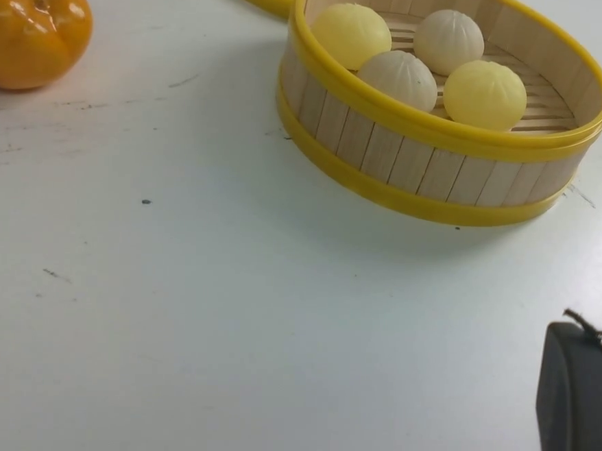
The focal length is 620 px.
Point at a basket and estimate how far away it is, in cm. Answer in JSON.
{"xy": [439, 162], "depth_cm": 35.0}
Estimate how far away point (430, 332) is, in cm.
31.3
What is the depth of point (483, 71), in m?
0.41
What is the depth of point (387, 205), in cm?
37.3
